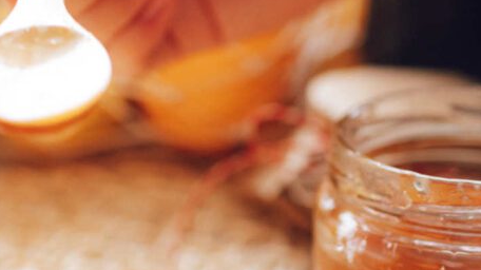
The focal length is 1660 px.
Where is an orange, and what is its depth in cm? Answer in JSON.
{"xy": [216, 92], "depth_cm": 54.9}
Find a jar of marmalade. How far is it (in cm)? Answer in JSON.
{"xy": [473, 250], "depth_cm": 38.2}
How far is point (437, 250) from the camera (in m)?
0.38
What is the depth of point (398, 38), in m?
0.57
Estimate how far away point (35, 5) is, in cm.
39.0
